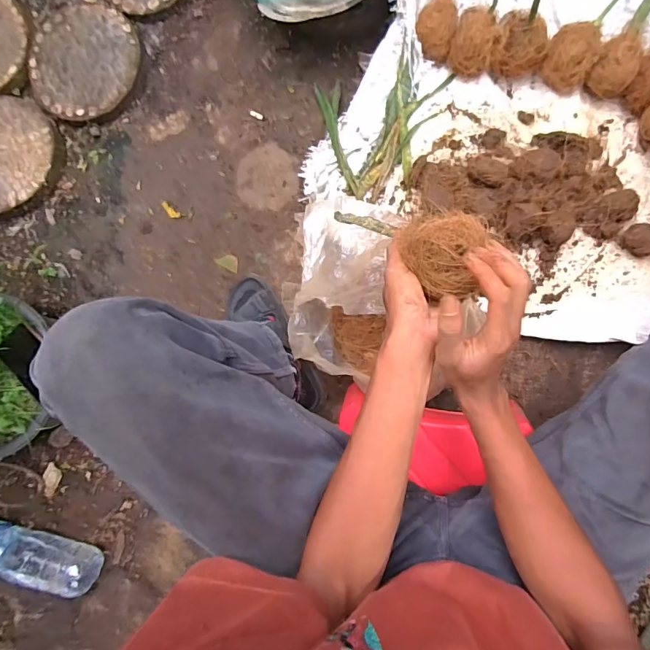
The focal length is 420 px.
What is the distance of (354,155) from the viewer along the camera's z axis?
30.64 inches

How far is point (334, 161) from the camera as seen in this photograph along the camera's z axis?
0.788 meters

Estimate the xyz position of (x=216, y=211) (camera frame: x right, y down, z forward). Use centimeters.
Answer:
(-20.9, -22.3, 84.6)

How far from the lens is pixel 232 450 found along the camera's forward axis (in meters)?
0.348

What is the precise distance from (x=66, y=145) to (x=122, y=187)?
0.152 meters

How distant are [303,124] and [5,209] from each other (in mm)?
620

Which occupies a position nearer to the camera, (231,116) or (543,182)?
(543,182)

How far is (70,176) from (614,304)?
1073mm

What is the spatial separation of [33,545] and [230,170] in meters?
0.803

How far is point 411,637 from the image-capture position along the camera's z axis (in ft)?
0.960

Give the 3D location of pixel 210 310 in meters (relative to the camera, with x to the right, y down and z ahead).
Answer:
(-0.218, -0.029, 0.839)

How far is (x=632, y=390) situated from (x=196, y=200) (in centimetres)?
80.6

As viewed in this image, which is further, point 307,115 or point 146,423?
point 307,115

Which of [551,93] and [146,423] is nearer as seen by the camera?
[146,423]

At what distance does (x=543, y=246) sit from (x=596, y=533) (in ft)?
1.529

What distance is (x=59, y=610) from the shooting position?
0.832m

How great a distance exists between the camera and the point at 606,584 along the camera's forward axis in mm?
349

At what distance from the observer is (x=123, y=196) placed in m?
0.894

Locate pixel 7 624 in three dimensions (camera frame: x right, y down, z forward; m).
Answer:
(-0.579, 0.552, 0.834)

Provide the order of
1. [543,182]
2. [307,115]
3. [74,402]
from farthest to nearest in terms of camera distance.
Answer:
[307,115], [543,182], [74,402]

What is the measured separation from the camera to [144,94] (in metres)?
0.891

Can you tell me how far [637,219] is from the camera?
2.210 ft

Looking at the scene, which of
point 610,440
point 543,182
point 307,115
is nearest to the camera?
point 610,440
